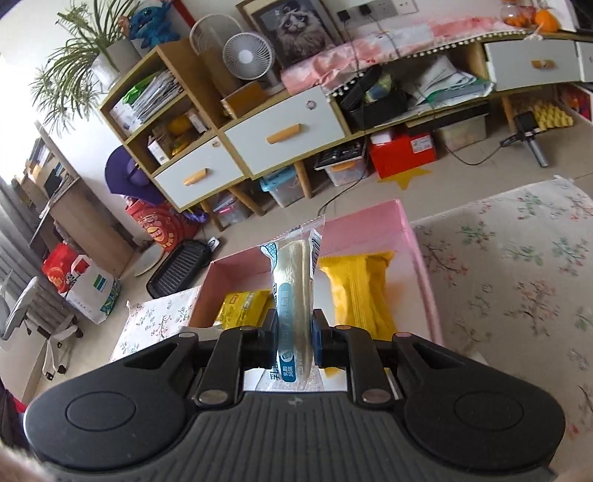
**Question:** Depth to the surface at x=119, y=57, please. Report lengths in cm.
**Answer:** It's roughly 67.8cm from the lens.

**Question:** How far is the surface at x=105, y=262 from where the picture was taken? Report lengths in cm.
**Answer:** Depth: 154.5cm.

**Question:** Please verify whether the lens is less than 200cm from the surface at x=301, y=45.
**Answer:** yes

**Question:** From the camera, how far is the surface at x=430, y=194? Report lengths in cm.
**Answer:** It's about 75.7cm away.

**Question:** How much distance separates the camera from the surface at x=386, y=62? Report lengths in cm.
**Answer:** Close to 64.5cm.

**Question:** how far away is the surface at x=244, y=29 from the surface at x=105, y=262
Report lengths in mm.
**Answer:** Around 1608mm.

